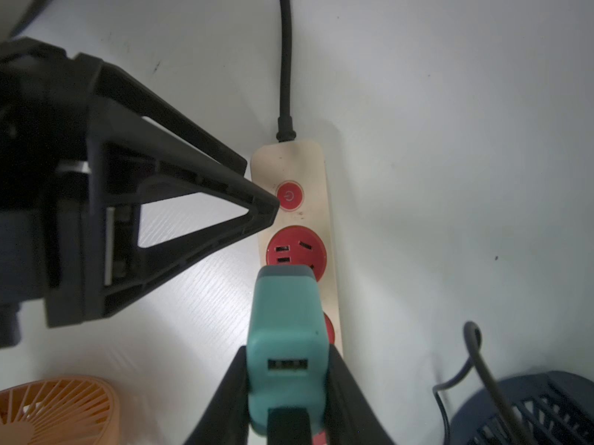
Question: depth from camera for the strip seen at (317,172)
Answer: 15.7 cm.

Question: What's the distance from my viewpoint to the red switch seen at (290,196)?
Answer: 15.7 cm.

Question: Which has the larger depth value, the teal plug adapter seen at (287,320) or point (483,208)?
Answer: Point (483,208).

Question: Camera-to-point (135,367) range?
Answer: 19.8 cm.

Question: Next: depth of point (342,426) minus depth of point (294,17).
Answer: -10.4 cm.

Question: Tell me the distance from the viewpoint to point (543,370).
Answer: 16.8 cm.

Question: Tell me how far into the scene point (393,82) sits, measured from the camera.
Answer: 17.1 cm.

